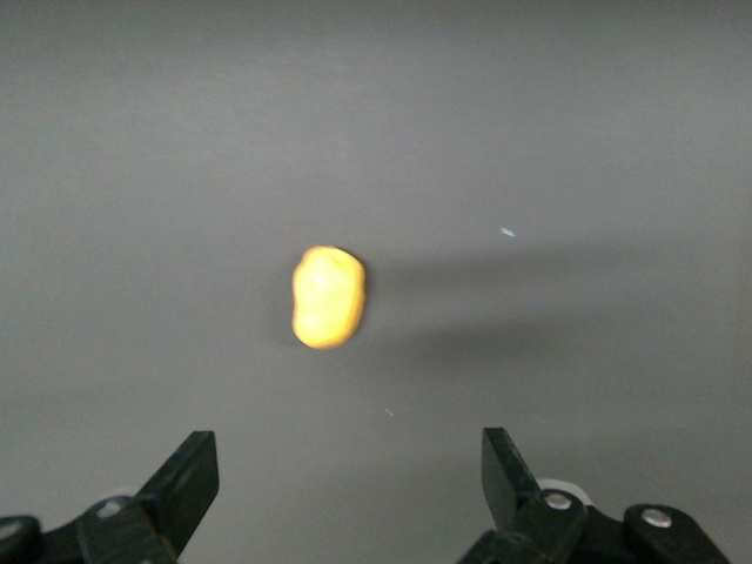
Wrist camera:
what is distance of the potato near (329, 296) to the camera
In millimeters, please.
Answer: The camera is 400mm from the potato near (329, 296).
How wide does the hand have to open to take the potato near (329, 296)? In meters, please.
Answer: Best guess: 0.068m.
